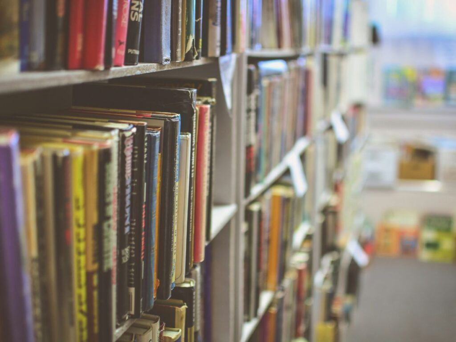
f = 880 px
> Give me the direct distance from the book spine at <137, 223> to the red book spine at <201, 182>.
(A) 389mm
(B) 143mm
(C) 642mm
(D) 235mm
(D)
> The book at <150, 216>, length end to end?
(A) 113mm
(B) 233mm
(B)
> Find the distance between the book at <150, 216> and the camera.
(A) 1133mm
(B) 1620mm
(A)
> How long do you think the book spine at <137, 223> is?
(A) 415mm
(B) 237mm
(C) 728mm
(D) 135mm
(B)
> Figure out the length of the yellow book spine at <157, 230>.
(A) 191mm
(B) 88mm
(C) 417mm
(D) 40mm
(A)
